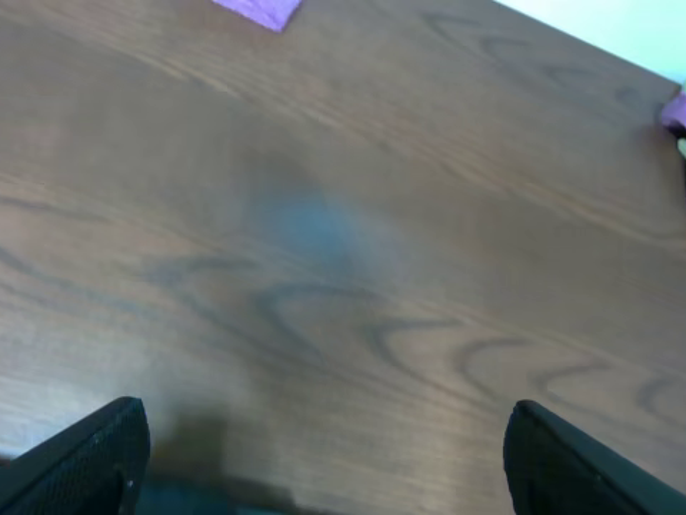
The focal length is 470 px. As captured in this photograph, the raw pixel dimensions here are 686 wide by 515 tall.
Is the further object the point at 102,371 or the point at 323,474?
the point at 323,474

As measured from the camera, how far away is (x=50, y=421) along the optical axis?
34.2 cm

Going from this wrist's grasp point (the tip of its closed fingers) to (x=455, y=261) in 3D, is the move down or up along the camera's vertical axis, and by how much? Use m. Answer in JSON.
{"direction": "up", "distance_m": 0.030}

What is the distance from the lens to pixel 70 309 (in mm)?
374

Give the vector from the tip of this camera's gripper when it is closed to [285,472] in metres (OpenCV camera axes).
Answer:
(-0.043, 0.146, 0.289)

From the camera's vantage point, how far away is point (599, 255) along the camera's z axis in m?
0.589

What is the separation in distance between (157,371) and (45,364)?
3.38 inches

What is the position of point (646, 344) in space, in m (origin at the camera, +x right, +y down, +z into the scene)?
(0.359, 0.102, 0.562)

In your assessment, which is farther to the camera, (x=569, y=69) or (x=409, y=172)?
(x=569, y=69)

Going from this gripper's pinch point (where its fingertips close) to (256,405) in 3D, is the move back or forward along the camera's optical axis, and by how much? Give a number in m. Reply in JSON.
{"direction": "forward", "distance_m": 0.300}

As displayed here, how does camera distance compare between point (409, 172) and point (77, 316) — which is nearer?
point (77, 316)

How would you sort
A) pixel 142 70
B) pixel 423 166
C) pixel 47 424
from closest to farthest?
pixel 47 424 < pixel 142 70 < pixel 423 166

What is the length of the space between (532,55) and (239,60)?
17.27 inches

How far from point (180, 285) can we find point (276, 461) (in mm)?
173

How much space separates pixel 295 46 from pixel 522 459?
0.554 metres

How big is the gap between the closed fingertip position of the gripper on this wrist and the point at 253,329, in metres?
0.332

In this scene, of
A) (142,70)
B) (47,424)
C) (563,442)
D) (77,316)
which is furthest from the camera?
(142,70)

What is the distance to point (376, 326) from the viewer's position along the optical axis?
0.457m

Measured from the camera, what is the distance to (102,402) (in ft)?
1.174

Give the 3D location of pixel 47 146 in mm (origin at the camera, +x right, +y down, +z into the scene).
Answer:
(-274, -103, 415)

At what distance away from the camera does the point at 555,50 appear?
71.5 centimetres

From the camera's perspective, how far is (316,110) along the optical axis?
0.528 meters

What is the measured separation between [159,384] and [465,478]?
0.946 feet

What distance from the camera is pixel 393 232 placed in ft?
1.651

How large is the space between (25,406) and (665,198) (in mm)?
796

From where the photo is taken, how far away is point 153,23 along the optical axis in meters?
0.500

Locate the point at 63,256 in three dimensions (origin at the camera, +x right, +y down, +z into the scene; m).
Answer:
(-0.240, -0.001, 0.386)
